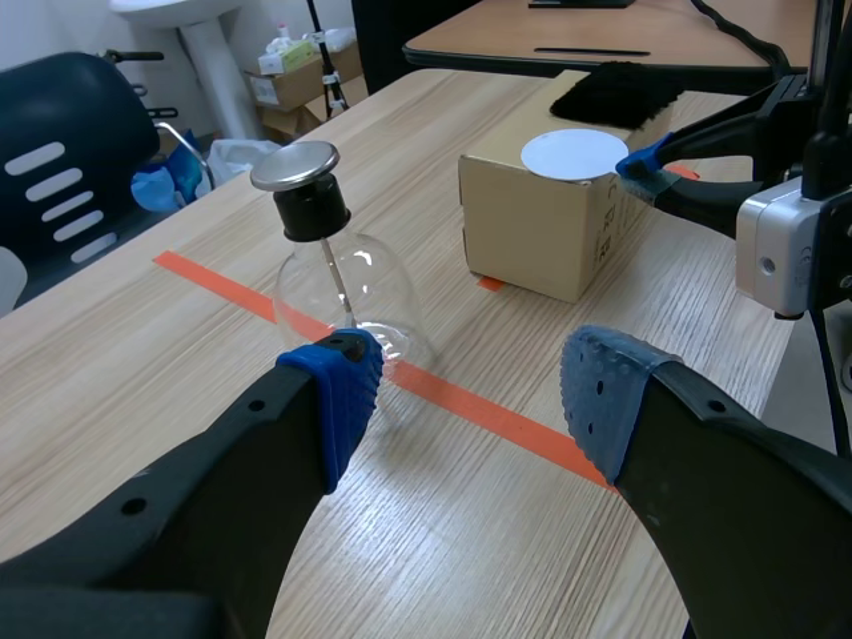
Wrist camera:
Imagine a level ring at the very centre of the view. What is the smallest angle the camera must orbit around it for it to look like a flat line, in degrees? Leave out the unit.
43

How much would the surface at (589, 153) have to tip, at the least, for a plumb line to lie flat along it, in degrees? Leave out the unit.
87

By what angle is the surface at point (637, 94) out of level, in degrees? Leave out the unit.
8

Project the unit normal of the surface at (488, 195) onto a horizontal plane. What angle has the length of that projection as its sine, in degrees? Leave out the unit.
89

